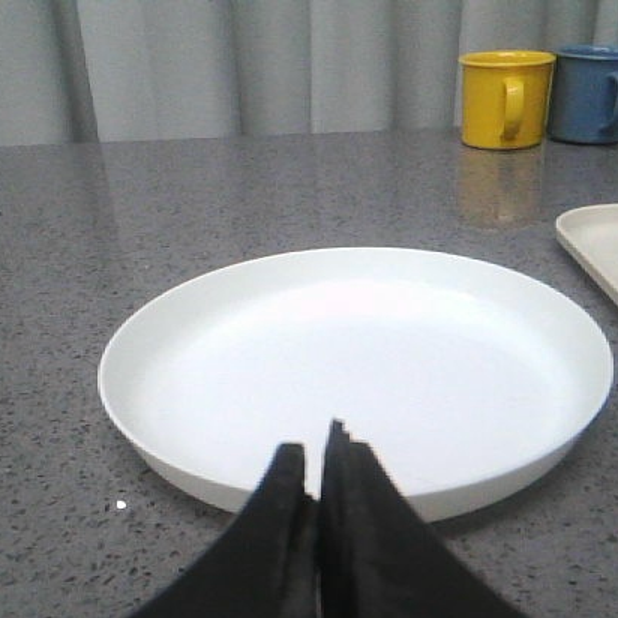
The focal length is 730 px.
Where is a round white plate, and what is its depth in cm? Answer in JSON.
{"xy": [356, 377], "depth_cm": 28.6}
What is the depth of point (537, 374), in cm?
27.5
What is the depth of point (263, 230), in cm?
45.2
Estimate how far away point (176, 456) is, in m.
0.236
